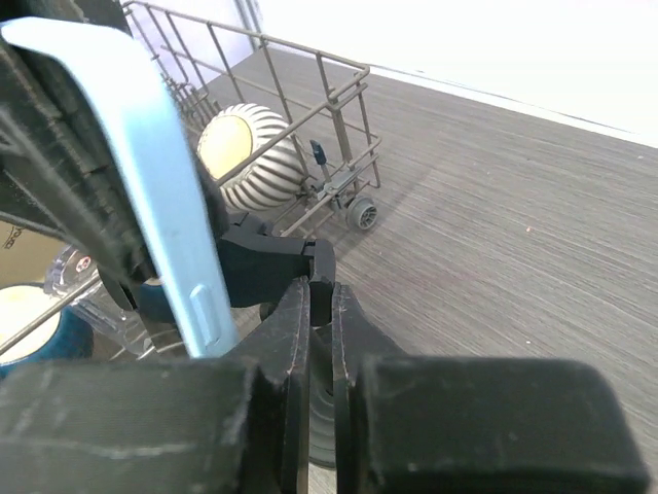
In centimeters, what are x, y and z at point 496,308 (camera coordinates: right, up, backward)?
(14.0, -5.2, -33.9)

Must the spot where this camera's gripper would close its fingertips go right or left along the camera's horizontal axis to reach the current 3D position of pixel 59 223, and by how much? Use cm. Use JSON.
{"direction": "left", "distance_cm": 6.6}

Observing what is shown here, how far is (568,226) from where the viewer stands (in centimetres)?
37.2

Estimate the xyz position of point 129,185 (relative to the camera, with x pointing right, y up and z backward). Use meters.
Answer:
(-0.036, 0.011, -0.071)

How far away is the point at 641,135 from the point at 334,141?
0.35 metres

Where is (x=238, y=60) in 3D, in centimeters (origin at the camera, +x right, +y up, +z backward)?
(-19.0, 38.2, -82.1)

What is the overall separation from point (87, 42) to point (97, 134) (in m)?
0.02

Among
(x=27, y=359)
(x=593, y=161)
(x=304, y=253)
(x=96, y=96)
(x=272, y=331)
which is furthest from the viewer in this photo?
(x=593, y=161)

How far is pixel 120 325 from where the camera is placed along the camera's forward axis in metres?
0.32

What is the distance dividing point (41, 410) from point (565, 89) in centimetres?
58.4

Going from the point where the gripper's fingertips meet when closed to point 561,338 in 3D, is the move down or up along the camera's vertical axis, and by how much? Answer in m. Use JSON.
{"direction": "down", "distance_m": 0.053}

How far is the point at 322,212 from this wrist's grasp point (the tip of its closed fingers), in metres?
0.31

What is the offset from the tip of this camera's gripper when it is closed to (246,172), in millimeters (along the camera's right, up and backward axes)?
(-69, 81, -196)

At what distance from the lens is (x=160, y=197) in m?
0.07

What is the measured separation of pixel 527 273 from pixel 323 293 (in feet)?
0.92

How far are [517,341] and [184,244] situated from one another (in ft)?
1.00

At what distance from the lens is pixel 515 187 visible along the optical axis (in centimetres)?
41.6

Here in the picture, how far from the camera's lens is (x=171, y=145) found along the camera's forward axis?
0.07 m

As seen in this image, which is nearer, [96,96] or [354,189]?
[96,96]

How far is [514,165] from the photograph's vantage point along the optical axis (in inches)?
17.17

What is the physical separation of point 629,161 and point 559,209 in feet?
0.32

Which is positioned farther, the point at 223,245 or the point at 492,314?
the point at 492,314

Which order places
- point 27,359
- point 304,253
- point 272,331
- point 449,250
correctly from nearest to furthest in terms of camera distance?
1. point 272,331
2. point 304,253
3. point 27,359
4. point 449,250

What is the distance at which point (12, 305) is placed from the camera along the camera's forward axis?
0.30 m

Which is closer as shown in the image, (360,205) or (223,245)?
(223,245)

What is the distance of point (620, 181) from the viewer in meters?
0.39

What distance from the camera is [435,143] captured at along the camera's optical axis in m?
0.49
